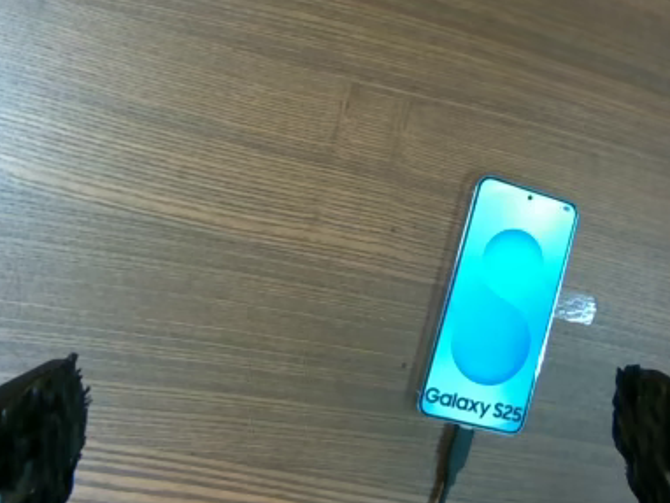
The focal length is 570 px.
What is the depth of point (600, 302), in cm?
36.8
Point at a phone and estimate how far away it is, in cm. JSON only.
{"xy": [521, 225], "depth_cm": 34.6}
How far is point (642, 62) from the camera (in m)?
0.379
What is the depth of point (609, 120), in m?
0.372
